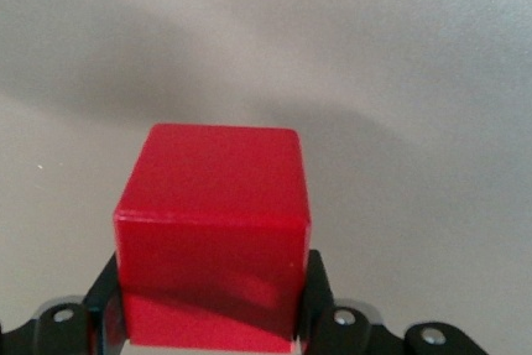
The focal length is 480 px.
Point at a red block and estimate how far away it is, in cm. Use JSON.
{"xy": [213, 222], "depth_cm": 11.9}
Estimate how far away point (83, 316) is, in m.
0.117
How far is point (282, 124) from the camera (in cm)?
24.8
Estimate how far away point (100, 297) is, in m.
0.129
